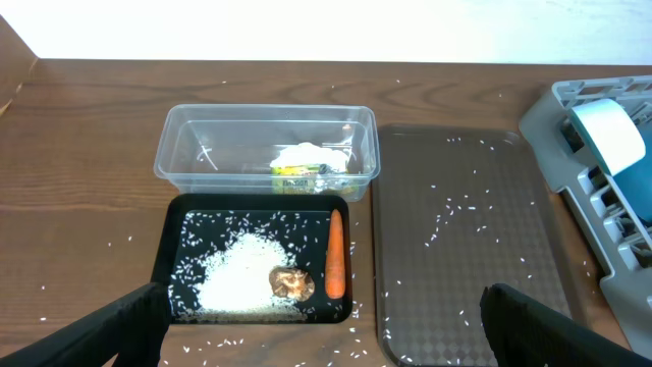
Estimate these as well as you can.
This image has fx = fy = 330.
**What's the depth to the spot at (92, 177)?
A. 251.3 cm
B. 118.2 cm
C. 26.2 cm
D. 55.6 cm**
D.

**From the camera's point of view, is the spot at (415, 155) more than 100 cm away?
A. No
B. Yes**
A.

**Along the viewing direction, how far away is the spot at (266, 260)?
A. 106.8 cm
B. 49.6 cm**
B.

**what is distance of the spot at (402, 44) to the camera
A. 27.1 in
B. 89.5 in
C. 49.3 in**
A.

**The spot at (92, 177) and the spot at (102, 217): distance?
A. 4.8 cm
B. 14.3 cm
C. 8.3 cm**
C.

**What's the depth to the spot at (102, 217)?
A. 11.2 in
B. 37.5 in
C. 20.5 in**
C.

